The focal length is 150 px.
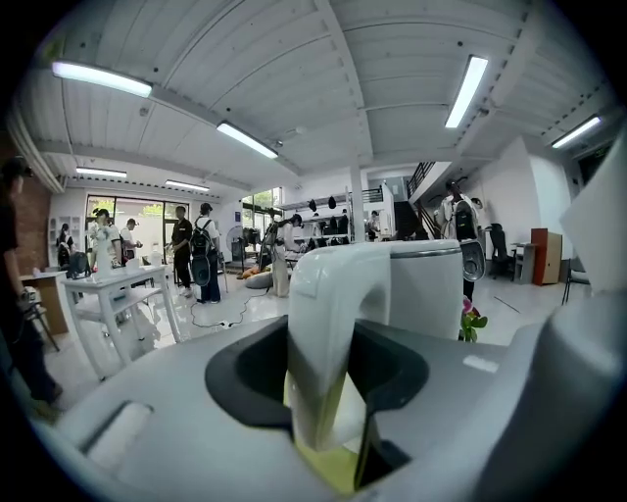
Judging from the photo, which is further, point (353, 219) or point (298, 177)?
point (298, 177)

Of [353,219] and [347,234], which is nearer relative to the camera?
[347,234]

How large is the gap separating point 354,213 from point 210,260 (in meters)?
2.947

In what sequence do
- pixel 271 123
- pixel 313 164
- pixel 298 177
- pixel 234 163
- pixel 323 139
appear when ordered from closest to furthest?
pixel 271 123 → pixel 323 139 → pixel 234 163 → pixel 313 164 → pixel 298 177

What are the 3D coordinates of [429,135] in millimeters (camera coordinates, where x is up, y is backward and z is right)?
(2123, -1976, 2157)

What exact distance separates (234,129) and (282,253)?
75.66 inches

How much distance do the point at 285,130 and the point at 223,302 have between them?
300.9cm

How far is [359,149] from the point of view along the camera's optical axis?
272.5 centimetres

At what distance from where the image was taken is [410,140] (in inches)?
88.29

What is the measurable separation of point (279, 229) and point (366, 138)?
220.3 cm

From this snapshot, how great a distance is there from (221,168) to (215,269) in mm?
2510

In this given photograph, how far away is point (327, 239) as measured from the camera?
117.25 inches

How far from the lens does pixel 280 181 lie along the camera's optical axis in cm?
398.7

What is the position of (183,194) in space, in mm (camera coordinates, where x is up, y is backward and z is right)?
(1660, -3566, -4108)

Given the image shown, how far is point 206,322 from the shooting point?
56.66 inches

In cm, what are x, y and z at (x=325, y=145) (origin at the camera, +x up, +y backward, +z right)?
(204.5, -261.4, 20.4)

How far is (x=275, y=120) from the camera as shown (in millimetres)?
1829

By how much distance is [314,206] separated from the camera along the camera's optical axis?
2.988 m

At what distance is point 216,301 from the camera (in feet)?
6.716

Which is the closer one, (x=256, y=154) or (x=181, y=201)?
(x=256, y=154)

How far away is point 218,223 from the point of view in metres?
4.400

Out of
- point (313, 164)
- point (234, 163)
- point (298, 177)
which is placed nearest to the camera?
point (234, 163)

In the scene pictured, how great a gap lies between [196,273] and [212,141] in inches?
91.04
